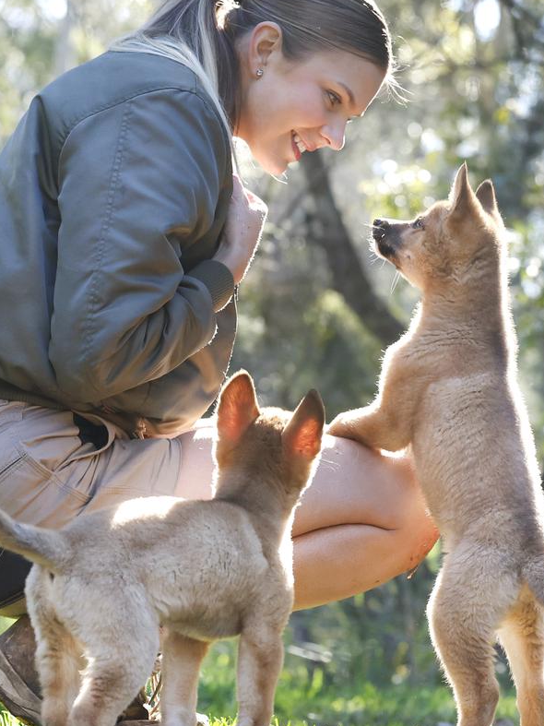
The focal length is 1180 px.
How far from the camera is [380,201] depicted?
10.6 meters

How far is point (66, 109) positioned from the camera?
3.67 meters

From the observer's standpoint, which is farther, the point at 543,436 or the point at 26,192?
the point at 543,436

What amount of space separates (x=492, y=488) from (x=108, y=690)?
5.29ft

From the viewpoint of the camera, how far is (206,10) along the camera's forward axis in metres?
4.20

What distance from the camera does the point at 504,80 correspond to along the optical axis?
43.0 feet

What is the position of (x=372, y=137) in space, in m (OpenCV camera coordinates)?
(1.53, -3.45, 17.96)

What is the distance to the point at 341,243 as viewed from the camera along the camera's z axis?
11.1 meters

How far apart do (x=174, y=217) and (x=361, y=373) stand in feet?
23.9

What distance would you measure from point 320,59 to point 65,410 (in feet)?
5.02

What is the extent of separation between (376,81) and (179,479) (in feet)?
5.36

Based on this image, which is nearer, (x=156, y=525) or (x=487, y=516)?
(x=156, y=525)

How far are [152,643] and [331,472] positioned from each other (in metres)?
1.30

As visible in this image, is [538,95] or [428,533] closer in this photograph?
[428,533]

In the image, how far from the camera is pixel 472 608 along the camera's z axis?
3.81m

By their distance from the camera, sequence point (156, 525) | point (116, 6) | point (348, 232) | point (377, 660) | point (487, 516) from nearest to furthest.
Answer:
point (156, 525) → point (487, 516) → point (377, 660) → point (348, 232) → point (116, 6)

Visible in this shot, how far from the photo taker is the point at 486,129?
1257 cm

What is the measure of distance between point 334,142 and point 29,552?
6.45ft

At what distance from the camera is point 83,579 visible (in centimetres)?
306

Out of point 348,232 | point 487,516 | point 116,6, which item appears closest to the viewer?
point 487,516

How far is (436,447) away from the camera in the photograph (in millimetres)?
4283

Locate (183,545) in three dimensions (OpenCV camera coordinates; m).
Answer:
(-0.24, 0.49, 3.19)

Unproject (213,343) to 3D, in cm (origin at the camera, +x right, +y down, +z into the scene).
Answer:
(-20, -7, 411)
